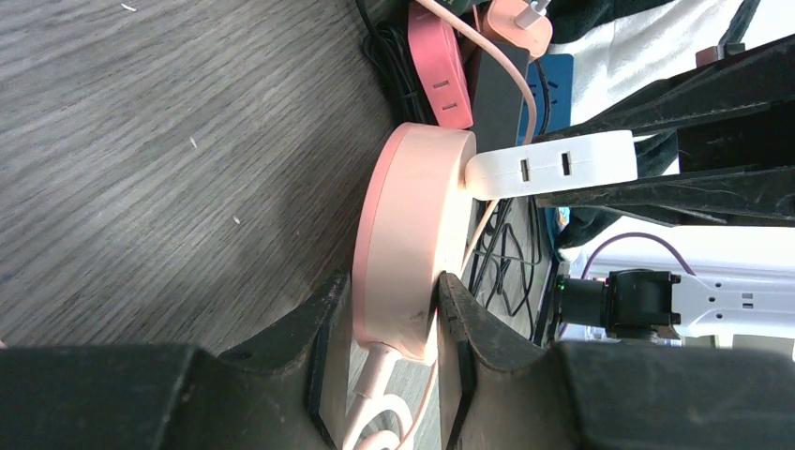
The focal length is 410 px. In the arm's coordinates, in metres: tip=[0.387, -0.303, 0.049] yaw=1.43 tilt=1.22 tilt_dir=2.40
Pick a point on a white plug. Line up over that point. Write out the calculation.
White plug: pixel (583, 161)
Going straight down, the gripper lands at: (323, 271)
Gap right in the picture ~ 0.017 m
Gap up in the picture ~ 0.039 m
Picture right, in the arm's axes = (cos(yaw), sin(yaw)) = (cos(1.43), sin(1.43)) = (0.140, 0.990)
Picture up, in the arm's axes = (-sin(yaw), cos(yaw)) = (-0.990, 0.140)
Move = gap right * picture right + gap up * picture up = 0.017 * (0.140, 0.990) + 0.039 * (-0.990, 0.140) = (-0.036, 0.022) m
Target = tip + move = (0.387, -0.303) + (-0.036, 0.022) = (0.351, -0.281) m
Length of the move = sqrt((-0.036)**2 + 0.022**2) = 0.042 m
Lined up to begin with (within 0.02 m)? 0.042 >= 0.02, so no
